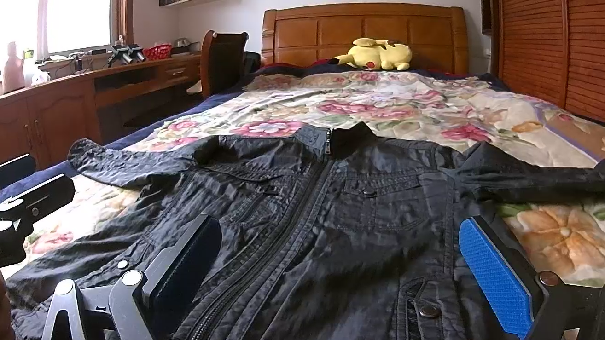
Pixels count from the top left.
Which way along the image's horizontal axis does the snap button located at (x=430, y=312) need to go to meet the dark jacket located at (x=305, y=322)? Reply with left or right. Left
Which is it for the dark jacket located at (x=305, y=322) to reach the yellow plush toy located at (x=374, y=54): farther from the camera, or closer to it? Farther
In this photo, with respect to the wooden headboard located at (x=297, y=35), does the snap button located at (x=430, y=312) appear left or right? Right
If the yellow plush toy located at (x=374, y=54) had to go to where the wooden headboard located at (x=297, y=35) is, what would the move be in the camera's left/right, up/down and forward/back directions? 49.1 cm to the left, 20.9 cm up, 23.7 cm forward
